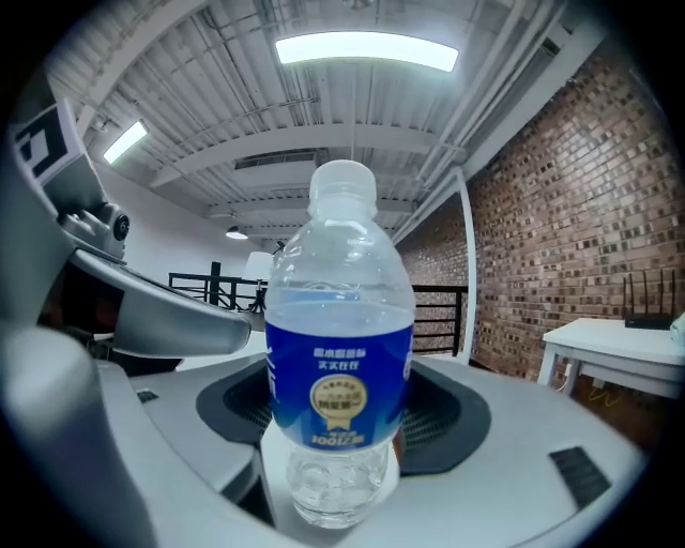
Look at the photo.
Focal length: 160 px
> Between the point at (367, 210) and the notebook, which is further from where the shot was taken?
not in the image
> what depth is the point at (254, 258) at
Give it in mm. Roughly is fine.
882
